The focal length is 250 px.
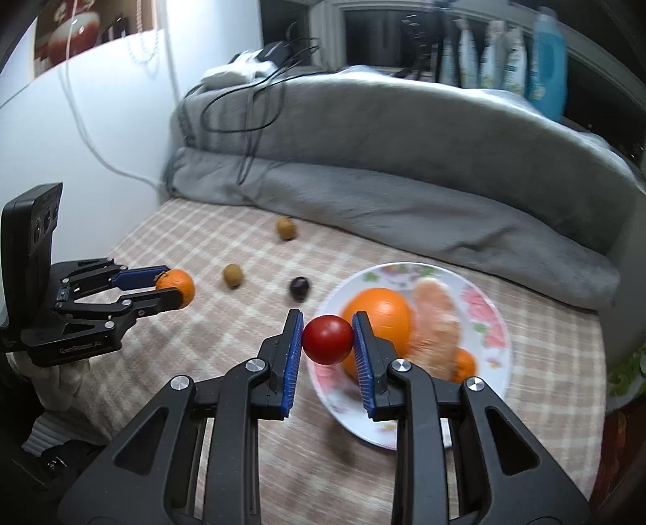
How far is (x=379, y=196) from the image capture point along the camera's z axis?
30.6cm

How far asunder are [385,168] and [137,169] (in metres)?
0.48

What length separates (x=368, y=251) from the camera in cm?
31.1

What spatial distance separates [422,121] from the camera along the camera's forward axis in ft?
0.81

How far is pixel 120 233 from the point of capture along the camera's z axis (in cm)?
38.8

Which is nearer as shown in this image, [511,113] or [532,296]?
[511,113]

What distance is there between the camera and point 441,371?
14.1 cm

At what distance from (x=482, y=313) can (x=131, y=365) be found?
0.37 meters

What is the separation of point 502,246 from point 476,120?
5.95 inches

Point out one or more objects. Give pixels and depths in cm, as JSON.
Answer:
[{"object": "red cherry tomato", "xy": [328, 339], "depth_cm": 10.9}, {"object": "mandarin", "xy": [177, 285], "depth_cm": 17.7}, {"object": "flowered white plate", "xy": [488, 318], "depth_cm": 19.2}]

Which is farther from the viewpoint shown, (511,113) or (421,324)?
(511,113)

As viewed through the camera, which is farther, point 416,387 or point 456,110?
point 456,110

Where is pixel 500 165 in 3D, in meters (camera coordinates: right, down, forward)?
(0.208, -0.106, 0.227)

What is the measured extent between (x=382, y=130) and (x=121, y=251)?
1.549ft

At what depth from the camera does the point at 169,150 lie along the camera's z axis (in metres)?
0.44

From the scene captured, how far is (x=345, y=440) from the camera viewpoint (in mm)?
154

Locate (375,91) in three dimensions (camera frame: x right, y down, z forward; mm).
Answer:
(61, -196, 249)

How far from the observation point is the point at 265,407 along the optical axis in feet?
0.21
